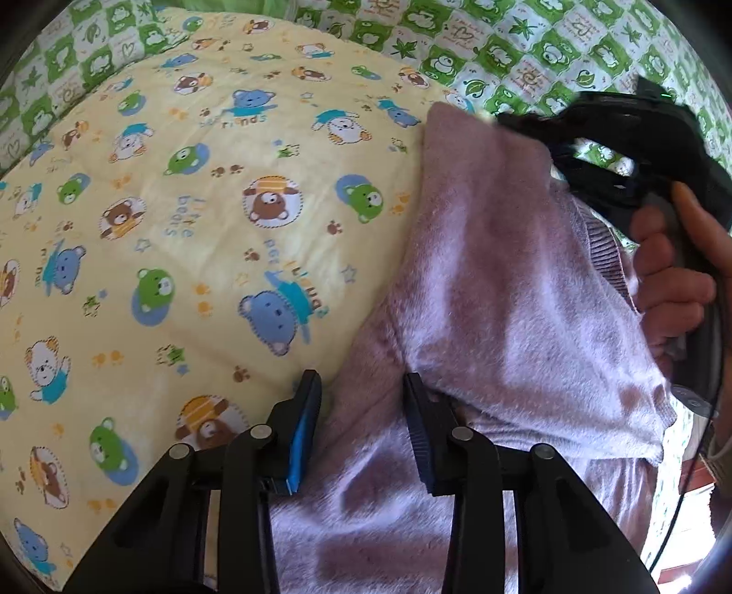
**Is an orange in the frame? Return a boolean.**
False

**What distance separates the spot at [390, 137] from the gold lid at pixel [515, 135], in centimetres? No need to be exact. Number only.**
Not found

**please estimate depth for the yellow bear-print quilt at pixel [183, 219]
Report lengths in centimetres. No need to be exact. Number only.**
13

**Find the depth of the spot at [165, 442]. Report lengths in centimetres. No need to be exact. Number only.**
9

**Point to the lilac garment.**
[503, 297]

